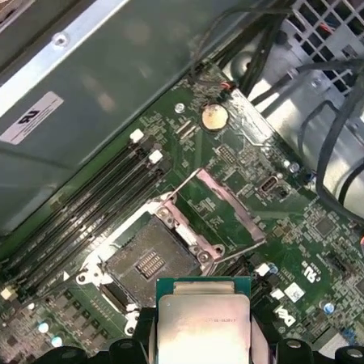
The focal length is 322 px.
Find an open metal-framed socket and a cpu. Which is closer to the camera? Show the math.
Open metal-framed socket: pixel (146, 262), depth ≈ 25.0 cm
Cpu: pixel (203, 335), depth ≈ 14.9 cm
Depths: 14.9 < 25.0
Closer: cpu
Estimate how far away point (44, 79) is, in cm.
10.2
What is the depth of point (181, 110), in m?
0.250
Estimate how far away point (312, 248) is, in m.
0.256
